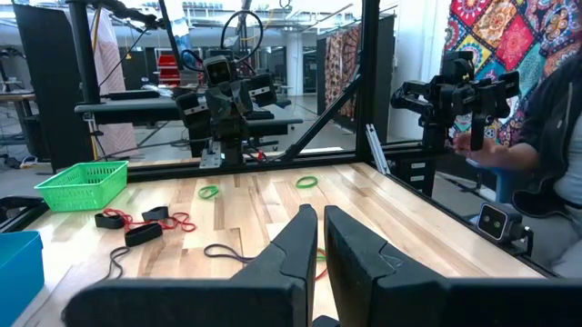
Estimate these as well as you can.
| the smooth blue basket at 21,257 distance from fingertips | 381 mm |
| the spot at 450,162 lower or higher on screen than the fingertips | higher |
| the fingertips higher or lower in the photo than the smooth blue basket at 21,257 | higher |
